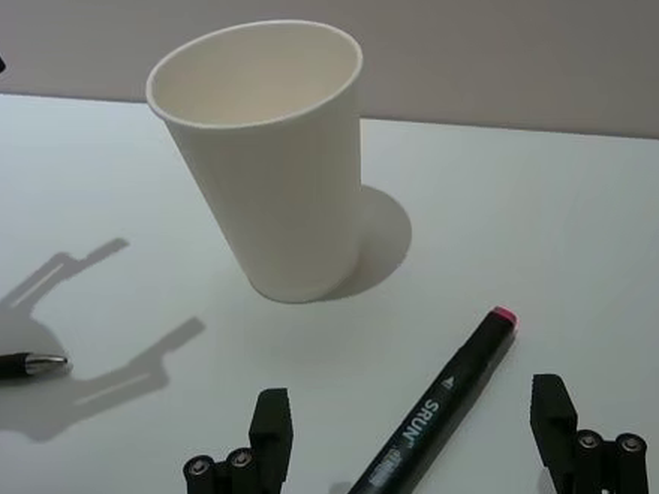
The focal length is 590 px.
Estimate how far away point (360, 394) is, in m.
0.263
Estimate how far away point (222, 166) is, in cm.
23.1
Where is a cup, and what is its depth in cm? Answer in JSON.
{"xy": [255, 99], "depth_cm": 29.0}
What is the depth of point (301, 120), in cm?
22.0
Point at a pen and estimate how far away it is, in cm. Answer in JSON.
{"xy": [415, 443], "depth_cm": 22.5}
